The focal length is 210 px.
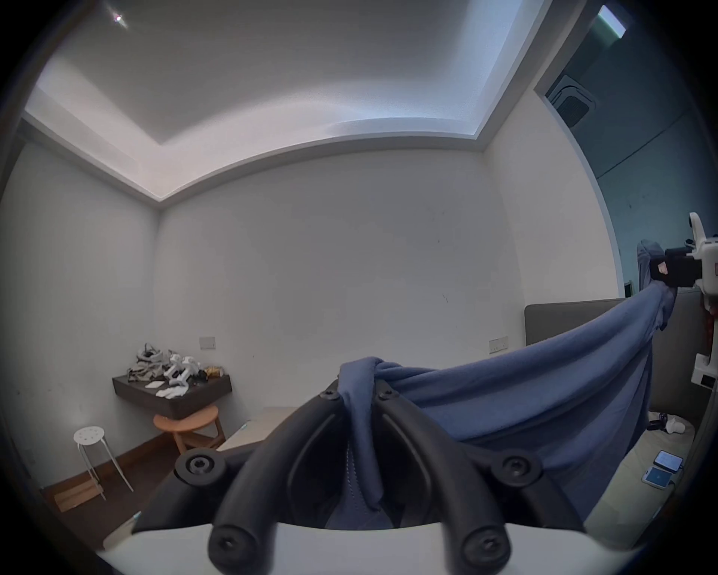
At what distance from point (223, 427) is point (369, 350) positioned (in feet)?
4.728

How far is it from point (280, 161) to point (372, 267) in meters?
1.145

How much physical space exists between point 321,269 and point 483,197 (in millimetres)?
1378

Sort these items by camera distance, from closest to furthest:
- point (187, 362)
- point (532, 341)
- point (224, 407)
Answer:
point (187, 362) → point (532, 341) → point (224, 407)

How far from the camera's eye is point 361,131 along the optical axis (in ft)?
4.614

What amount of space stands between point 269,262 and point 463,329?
1430 mm

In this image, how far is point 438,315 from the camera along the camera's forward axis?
1.341 m

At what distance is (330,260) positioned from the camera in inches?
55.14

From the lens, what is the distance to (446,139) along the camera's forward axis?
133.5 centimetres

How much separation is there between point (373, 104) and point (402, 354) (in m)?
1.946

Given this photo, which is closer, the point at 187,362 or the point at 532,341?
the point at 187,362

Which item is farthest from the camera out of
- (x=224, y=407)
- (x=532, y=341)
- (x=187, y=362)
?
(x=224, y=407)

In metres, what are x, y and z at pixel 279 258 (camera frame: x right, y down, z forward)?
(-0.559, -0.213, 1.416)

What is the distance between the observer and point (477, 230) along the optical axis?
1386 millimetres

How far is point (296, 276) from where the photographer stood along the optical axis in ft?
4.592

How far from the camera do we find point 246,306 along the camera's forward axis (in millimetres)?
1393

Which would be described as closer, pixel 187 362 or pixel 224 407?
pixel 187 362

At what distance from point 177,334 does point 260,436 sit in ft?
4.037

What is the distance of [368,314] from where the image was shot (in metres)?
1.358

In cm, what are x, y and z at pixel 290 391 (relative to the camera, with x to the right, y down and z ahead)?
(-48.4, 71.6, 132.6)

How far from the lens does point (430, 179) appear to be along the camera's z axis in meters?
1.435

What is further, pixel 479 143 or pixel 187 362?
pixel 479 143

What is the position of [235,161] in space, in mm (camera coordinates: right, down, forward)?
(-1058, -1081, 1407)
